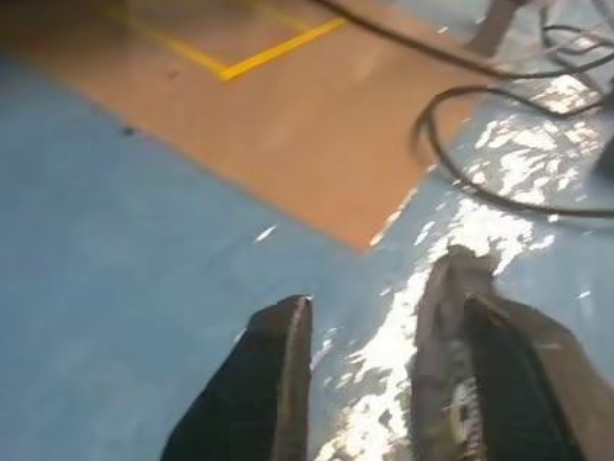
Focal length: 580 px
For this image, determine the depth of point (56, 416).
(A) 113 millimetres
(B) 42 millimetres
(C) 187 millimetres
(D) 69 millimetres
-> C
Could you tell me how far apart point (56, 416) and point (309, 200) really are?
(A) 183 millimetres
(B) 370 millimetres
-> A
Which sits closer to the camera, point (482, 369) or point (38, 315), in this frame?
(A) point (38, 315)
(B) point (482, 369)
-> B
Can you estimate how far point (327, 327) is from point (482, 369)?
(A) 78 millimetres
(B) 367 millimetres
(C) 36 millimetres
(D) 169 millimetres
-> D
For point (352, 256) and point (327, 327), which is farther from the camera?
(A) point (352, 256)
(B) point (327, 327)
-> A
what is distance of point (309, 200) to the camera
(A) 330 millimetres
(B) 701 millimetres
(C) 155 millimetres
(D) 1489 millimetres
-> A
